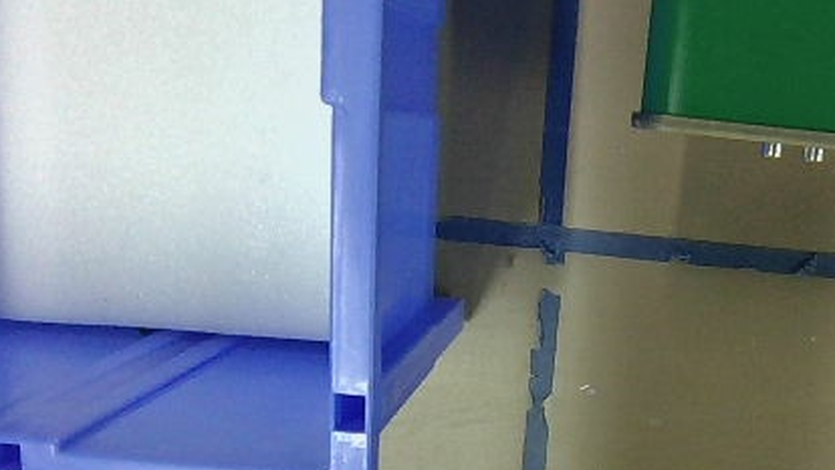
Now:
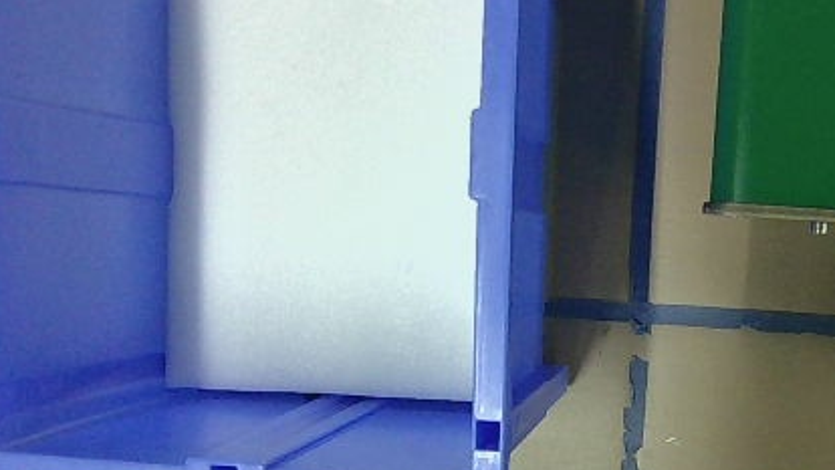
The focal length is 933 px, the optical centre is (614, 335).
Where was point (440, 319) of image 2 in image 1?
[304, 243]
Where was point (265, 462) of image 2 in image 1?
[64, 435]
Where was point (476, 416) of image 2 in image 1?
[335, 389]
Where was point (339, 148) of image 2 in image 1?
[171, 19]
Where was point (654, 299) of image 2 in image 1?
[569, 223]
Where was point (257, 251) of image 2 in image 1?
[68, 148]
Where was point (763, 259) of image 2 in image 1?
[699, 179]
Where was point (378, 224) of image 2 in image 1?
[224, 121]
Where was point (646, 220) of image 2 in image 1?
[561, 127]
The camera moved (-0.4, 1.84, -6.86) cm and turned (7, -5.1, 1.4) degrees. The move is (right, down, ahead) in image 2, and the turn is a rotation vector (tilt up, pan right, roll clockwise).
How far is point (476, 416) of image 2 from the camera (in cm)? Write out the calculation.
Match in image 1: (335, 389)
Lens distortion: small
Corrected for the turn = (335, 389) rotated by (-7, 5.1, -1.4) degrees = (423, 508)
Shift in y = 508 - 416 = 92 px
Pixels from centre = 508 - 335 = 173 px
Depth = (focal length × move down - pixels from centre × move ahead) / shift = (933 × 1.84 - 173 × (-6.86)) / 92 = (1716.72 - (-1186.78)) / 92 = 2903.5 / 92 = 31.6 cm
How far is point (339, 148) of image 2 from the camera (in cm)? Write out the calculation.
Match in image 1: (171, 19)
Lens distortion: small
Corrected for the turn = (171, 19) rotated by (-7, 5.1, -1.4) degrees = (275, 160)
Shift in x = 275 - 339 = -64 px
Pixels from centre = 275 - 614 = -339 px
Depth = (focal length × move right - pixels from centre × move ahead) / shift = (933 × (-0.4) - (-339) × (-6.86)) / (-64) = (-373.2 - 2325.54) / (-64) = -2698.74 / (-64) = 42.2 cm
